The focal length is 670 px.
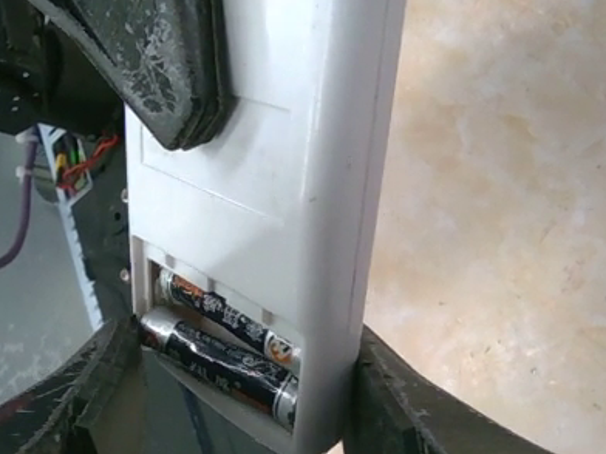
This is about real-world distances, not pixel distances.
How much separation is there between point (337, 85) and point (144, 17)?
0.104 feet

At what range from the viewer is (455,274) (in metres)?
0.331

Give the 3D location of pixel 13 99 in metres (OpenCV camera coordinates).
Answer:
(-0.168, -0.074, 0.378)

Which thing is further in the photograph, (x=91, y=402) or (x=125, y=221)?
(x=125, y=221)

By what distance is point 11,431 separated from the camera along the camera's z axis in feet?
0.266

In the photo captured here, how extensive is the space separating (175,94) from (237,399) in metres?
0.059

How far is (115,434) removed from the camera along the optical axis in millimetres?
99

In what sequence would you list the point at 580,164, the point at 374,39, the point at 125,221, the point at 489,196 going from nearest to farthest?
the point at 374,39, the point at 580,164, the point at 489,196, the point at 125,221

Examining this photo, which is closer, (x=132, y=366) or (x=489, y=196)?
(x=132, y=366)

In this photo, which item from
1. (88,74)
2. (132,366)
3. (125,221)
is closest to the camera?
(132,366)

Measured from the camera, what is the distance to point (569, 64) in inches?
12.25

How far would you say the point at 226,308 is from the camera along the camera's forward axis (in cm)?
12.2

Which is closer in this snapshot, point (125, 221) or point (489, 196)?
point (489, 196)

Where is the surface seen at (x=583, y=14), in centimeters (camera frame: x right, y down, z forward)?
(12.6, -9.5, 31.0)

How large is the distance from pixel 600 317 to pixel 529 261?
0.038m

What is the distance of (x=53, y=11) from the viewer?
4.38 inches

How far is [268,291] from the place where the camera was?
111 millimetres

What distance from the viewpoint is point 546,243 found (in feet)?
1.012

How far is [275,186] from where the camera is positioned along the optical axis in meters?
0.103

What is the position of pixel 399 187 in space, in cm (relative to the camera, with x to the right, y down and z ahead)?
(4.9, -2.0, 35.2)

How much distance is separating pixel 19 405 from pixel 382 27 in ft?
0.238

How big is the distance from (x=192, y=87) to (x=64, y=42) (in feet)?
1.151
